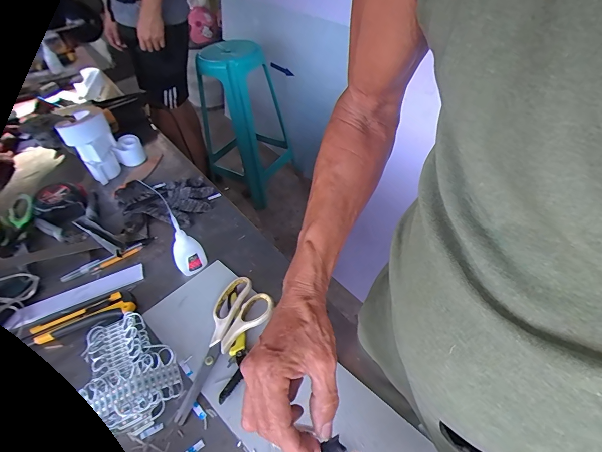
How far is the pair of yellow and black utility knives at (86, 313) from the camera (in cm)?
49.9
